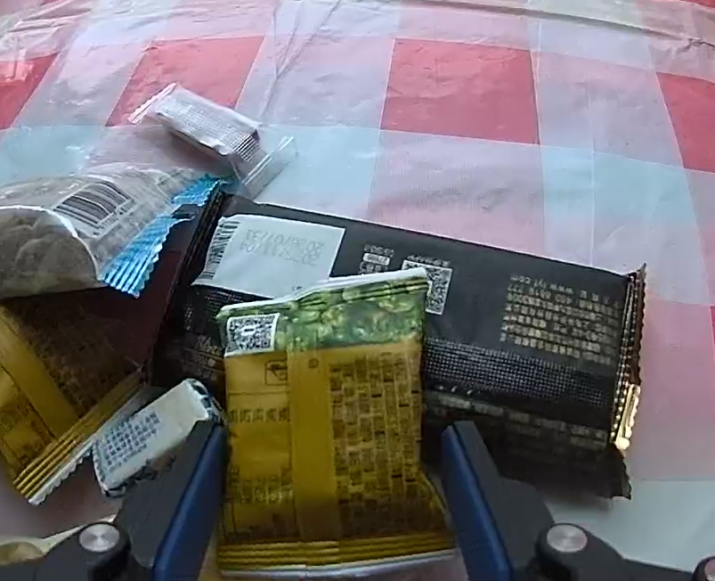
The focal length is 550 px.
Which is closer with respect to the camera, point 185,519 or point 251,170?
point 185,519

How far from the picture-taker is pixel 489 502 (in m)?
0.090

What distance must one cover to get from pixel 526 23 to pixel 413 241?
13.2 cm

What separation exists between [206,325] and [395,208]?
6.9 centimetres

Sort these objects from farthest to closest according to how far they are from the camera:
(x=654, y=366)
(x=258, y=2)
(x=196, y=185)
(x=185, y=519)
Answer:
1. (x=258, y=2)
2. (x=196, y=185)
3. (x=654, y=366)
4. (x=185, y=519)

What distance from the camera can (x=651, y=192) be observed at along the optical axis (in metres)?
0.166

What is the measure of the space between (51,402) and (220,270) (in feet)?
0.192

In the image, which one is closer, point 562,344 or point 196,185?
point 562,344

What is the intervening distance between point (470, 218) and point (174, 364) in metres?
0.096

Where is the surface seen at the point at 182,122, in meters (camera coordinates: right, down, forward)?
(-0.061, -0.059, 0.179)

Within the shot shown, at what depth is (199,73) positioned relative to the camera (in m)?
0.208

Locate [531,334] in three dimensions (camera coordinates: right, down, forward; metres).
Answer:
(0.043, 0.011, 0.131)

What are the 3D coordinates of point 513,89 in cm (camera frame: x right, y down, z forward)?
(5.9, -7.5, 19.1)

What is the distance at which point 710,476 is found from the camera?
0.404ft

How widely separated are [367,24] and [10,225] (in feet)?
0.539

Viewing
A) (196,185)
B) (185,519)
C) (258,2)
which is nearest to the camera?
(185,519)

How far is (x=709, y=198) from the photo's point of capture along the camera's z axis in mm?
164

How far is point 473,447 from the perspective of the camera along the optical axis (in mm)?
107

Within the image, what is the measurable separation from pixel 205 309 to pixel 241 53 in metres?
0.127

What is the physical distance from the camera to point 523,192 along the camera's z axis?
0.169 m

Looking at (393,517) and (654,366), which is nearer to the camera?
(393,517)

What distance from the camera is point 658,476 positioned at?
0.412 feet

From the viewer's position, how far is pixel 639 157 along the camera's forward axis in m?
0.173
